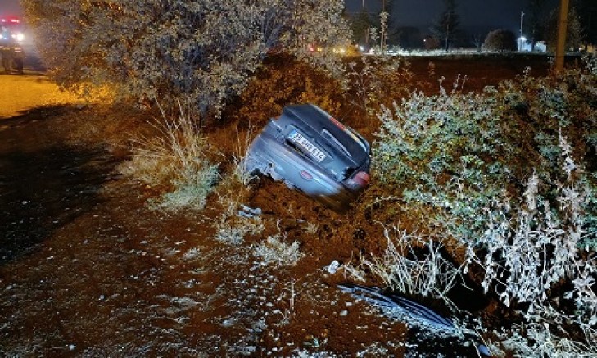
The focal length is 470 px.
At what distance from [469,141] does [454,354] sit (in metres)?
2.08

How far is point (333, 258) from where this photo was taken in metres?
4.53

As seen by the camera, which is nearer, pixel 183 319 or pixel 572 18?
pixel 183 319

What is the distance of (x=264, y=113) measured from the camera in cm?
894

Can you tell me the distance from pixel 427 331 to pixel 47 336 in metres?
2.73

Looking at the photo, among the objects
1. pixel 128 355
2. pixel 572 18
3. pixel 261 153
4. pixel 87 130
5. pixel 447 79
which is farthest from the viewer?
pixel 572 18

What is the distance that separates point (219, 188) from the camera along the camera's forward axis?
5949 mm

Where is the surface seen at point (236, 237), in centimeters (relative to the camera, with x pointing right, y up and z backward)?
(-63, -59, -475)

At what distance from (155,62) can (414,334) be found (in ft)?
21.0

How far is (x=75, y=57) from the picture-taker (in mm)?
9750

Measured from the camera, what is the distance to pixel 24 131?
9523mm

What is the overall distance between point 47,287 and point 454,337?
3.27 metres

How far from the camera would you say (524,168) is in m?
4.09

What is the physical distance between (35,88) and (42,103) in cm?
355

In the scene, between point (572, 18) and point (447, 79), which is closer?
point (447, 79)

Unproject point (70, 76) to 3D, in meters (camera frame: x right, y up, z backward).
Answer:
(-5.07, 2.28, -10.42)

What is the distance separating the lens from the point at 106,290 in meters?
3.85

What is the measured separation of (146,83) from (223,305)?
213 inches

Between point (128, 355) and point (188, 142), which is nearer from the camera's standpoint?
point (128, 355)

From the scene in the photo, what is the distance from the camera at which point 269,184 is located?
6273mm

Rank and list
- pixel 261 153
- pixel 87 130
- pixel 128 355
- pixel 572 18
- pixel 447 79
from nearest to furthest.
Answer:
pixel 128 355 → pixel 261 153 → pixel 87 130 → pixel 447 79 → pixel 572 18

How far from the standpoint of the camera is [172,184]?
6145 mm

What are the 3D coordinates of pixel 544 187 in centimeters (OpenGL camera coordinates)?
(206, -7, -392)
